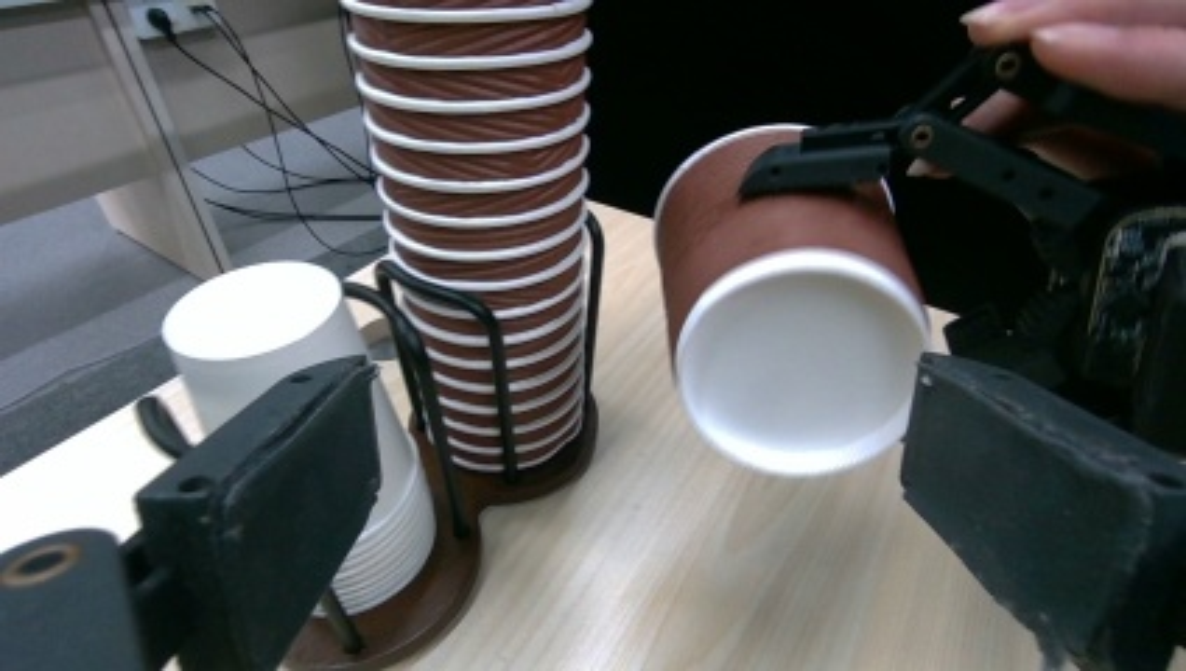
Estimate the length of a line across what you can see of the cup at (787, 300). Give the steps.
Physical size ~ 6.0 cm
Edge pixels: (668, 330), (910, 270)
Apparent size = sqrt((910 - 668)**2 + (330 - 270)**2) = 249 px
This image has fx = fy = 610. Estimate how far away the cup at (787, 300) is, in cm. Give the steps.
Distance = focal length * physical size / apparent size = 610 * 6.0 / 249 = 14.7 cm
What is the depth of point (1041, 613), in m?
0.07
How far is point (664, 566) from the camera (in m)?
0.29
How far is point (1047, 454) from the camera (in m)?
0.07
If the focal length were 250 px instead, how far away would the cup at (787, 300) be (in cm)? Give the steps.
Distance = focal length * physical size / apparent size = 250 * 6.0 / 249 = 6.0 cm
